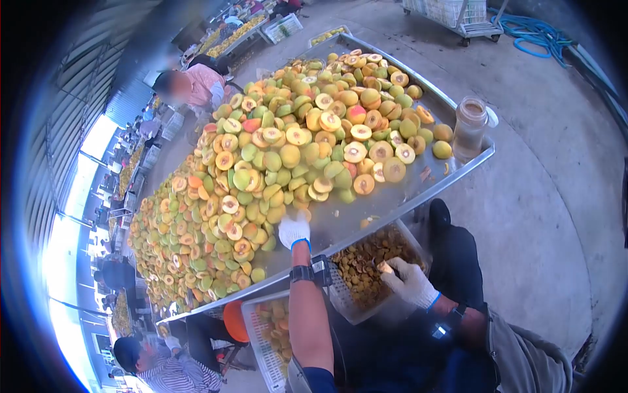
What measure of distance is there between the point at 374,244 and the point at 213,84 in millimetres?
1504

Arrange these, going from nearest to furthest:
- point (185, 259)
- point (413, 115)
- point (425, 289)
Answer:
point (425, 289)
point (413, 115)
point (185, 259)

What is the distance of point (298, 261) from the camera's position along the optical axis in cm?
45.1

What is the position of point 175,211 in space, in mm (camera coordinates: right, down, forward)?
(-663, 39, 657)

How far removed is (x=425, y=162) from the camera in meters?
0.558

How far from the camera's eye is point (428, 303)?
0.359 meters

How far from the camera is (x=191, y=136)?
132.8 centimetres

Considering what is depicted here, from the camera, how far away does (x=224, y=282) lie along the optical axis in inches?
25.87

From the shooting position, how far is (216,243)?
0.624 m

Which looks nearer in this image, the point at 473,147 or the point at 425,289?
the point at 425,289

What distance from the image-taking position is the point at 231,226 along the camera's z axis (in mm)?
602

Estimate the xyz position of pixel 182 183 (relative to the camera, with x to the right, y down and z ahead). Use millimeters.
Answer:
(-608, -77, 646)

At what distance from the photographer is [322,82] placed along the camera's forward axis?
0.689 meters

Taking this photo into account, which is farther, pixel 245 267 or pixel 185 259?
pixel 185 259

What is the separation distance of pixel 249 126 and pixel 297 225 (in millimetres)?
348

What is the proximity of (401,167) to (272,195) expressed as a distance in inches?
15.54

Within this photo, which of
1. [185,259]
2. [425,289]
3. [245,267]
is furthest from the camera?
[185,259]

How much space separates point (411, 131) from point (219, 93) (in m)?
1.336

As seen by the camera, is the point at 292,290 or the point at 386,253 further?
the point at 386,253

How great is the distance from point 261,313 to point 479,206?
47.53 inches

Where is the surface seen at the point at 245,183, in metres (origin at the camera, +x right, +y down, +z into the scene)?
(-0.263, -0.056, 0.567)

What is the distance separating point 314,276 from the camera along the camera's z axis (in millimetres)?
427

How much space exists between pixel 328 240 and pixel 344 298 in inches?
11.43
